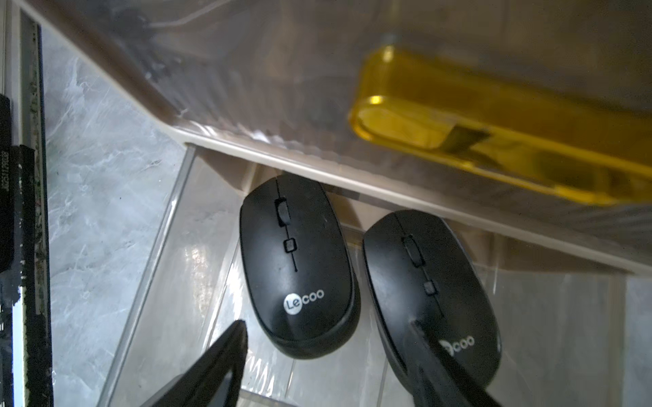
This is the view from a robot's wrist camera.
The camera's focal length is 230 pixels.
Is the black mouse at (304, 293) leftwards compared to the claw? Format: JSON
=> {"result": true}
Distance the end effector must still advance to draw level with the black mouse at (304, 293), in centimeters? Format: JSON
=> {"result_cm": 2.1}
